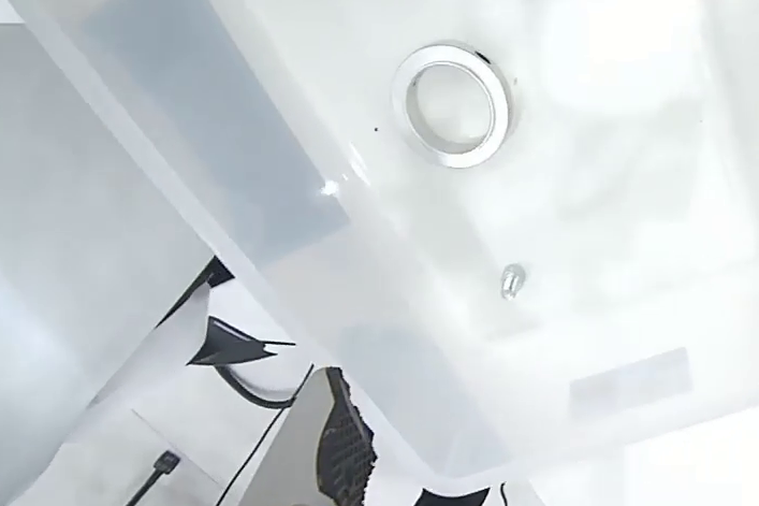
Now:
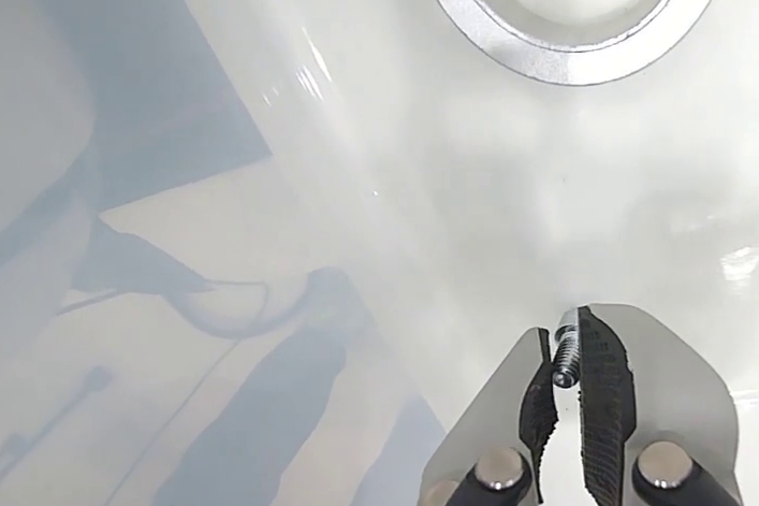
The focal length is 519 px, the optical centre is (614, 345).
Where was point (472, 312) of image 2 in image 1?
[450, 278]
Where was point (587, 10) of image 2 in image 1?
[472, 132]
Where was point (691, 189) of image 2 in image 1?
[537, 198]
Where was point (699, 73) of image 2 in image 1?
[524, 148]
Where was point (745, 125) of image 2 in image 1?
[551, 166]
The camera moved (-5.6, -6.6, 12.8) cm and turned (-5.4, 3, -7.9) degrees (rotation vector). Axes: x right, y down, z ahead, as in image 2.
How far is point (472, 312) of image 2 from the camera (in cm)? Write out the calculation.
In image 1: (450, 278)
Lens distortion: small
With the camera's turn undone = (450, 278) rotated by (5.4, -3, 7.9) degrees = (431, 201)
Shift in y = 201 - 312 = -111 px
Pixels from centre = 201 - 345 = -144 px
Depth = (focal length × move down - pixels from centre × move ahead) / shift = (519 × (-6.6) - (-144) × 12.8) / (-111) = (-3425.4 - (-1843.2)) / (-111) = -1582.2 / (-111) = 14.3 cm
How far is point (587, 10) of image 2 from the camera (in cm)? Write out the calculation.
In image 1: (472, 132)
Lens distortion: too large to triangulate
Depth ≈ 9.4 cm
